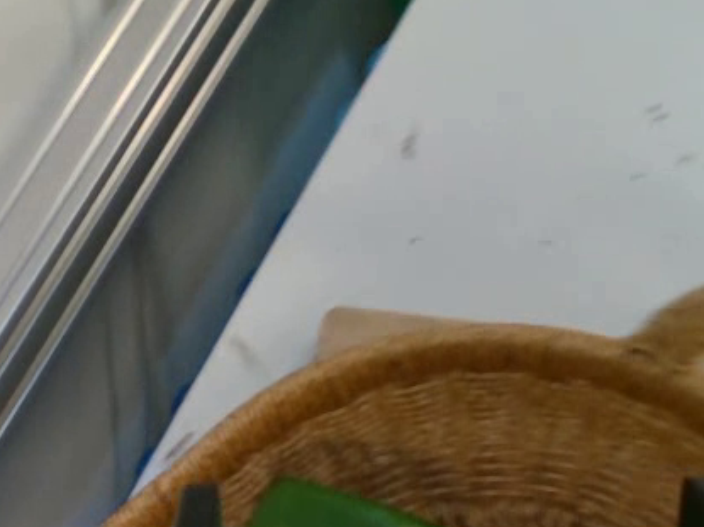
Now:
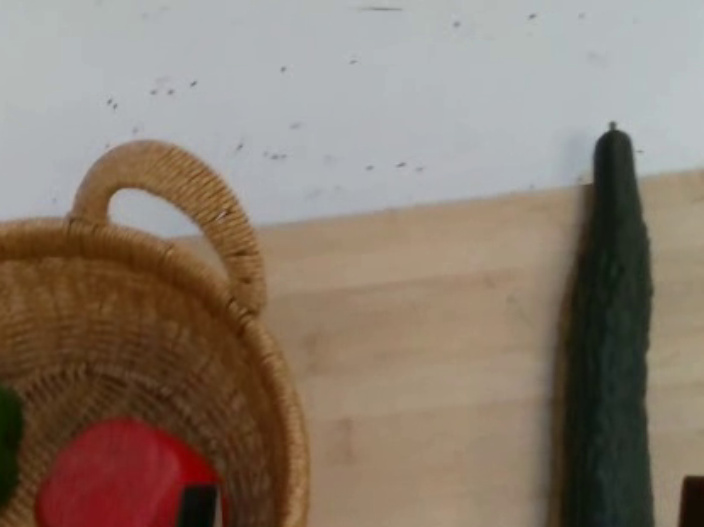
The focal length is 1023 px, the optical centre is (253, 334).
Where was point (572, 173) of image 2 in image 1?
out of view
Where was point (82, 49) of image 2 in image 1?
[618, 24]
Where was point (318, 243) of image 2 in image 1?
out of view
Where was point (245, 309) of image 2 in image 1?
out of view
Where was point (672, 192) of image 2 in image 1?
out of view
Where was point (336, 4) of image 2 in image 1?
out of view
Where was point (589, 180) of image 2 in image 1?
out of view
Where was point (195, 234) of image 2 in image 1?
out of view
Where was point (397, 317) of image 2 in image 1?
out of view
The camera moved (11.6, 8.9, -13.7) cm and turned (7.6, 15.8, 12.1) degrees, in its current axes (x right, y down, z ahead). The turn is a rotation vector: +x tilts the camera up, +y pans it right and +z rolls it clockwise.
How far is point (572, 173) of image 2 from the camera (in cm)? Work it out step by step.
Same point in image 1: out of view, so can't triangulate
Depth ≈ 56.7 cm
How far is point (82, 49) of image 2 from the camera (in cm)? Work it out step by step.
Same point in image 1: (618, 24)
Lens distortion: small
Without the rotation = (618, 24) rotated by (-7.6, -15.8, -12.1) degrees = (264, 143)
Disparity in x = 264 − 82 = 182 px
Pixels from centre = 264 − 253 = 11 px
Depth = (focal length × move right − pixels from centre × move ahead) ÷ disparity = (1023 × 11.6 − 11 × (-13.7)) ÷ 182 = (11866.8 − (-150.7)) ÷ 182 = 12017.5 ÷ 182 = 66.0 cm
